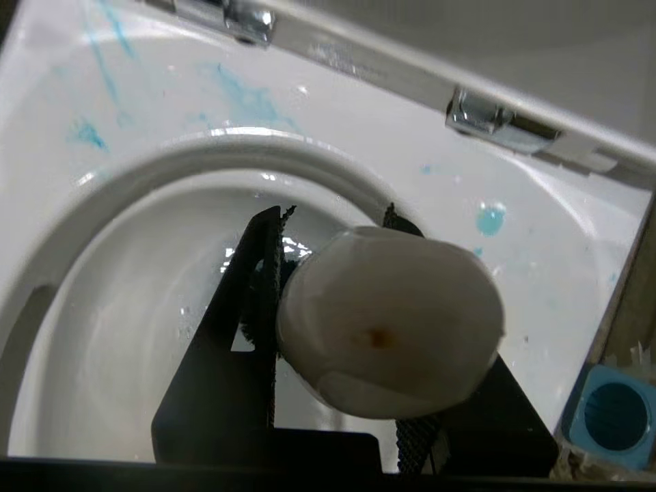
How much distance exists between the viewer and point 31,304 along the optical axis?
264 millimetres

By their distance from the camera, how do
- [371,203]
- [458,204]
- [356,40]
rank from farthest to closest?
[371,203] → [458,204] → [356,40]

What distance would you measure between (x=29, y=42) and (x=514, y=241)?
0.308m

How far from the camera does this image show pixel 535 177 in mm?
284

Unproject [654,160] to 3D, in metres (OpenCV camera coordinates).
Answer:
(0.176, -0.046, 0.254)

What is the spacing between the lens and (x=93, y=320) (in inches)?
13.13

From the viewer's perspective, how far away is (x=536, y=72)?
0.720 ft

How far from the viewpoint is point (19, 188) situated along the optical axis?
23.4cm

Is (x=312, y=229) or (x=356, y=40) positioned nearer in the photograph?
(x=356, y=40)

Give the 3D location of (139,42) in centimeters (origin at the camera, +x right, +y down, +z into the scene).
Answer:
(-10.9, -11.8, 24.7)

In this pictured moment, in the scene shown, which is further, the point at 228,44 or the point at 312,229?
the point at 312,229

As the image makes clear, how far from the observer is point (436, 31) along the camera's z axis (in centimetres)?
21.2

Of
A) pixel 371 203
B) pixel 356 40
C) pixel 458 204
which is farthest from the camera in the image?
pixel 371 203

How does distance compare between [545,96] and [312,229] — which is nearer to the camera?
[545,96]

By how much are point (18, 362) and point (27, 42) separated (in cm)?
19.8

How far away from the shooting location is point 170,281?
37.5 cm

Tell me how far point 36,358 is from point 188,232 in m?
0.141

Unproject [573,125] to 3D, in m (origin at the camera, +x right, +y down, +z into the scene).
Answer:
(0.130, -0.064, 0.246)

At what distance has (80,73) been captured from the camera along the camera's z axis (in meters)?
0.241

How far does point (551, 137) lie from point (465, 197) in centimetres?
5.6

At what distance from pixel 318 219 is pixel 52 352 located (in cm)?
21.8

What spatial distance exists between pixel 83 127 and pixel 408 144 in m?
0.191

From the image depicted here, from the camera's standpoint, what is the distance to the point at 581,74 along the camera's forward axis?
214 mm
